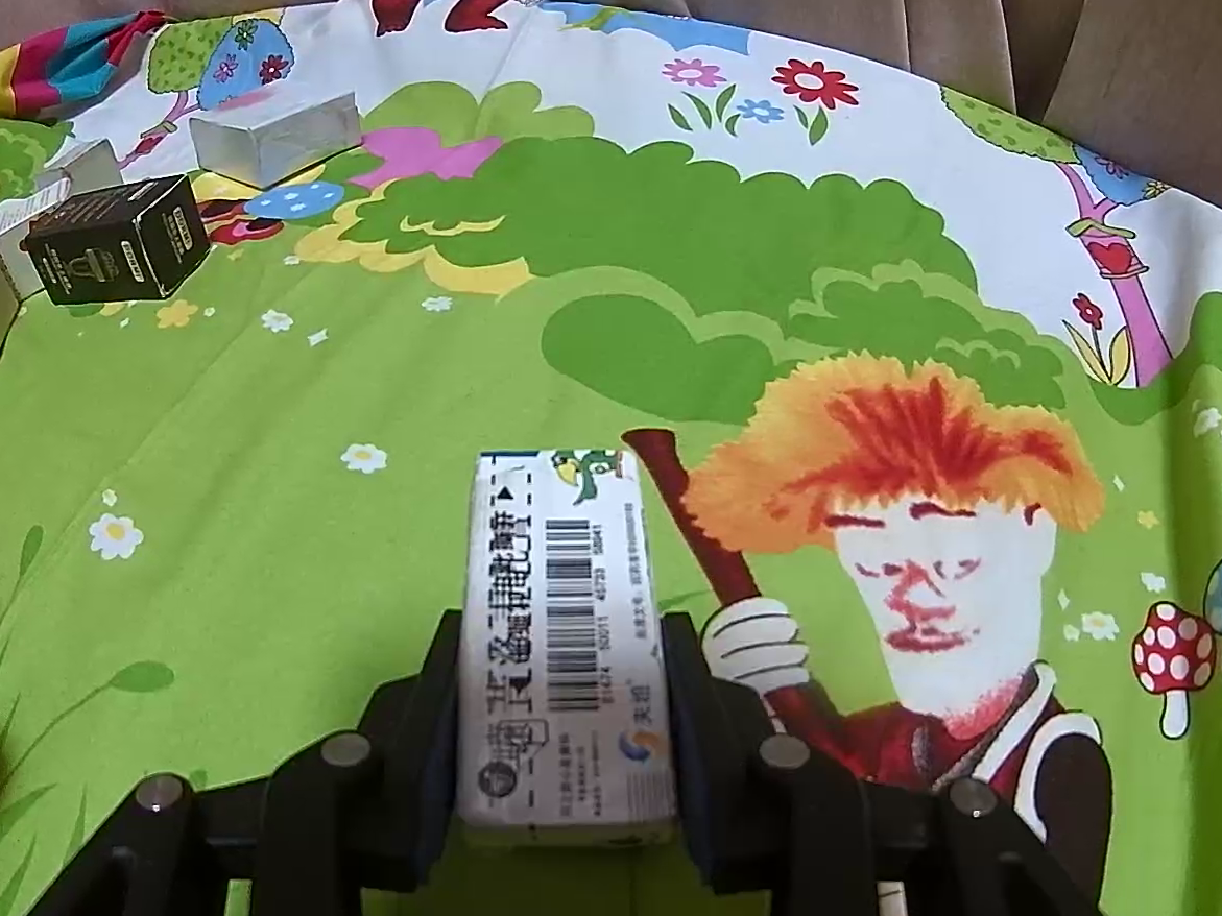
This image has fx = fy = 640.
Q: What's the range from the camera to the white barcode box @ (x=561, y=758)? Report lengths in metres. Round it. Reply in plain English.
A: The white barcode box @ (x=561, y=758) has a depth from the camera of 0.09 metres.
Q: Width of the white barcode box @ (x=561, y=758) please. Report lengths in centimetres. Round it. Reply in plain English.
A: In reality, the white barcode box @ (x=561, y=758) is 3 centimetres wide.
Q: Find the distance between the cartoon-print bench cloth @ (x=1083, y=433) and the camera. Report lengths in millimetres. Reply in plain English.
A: The distance between the lens and the cartoon-print bench cloth @ (x=1083, y=433) is 156 millimetres.
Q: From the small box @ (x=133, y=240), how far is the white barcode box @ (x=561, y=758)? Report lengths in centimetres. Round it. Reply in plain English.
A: The 3D distance between the small box @ (x=133, y=240) and the white barcode box @ (x=561, y=758) comes to 24 centimetres.
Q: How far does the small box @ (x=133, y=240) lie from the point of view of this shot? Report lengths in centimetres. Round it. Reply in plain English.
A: Seen from the camera, the small box @ (x=133, y=240) lies at a depth of 20 centimetres.
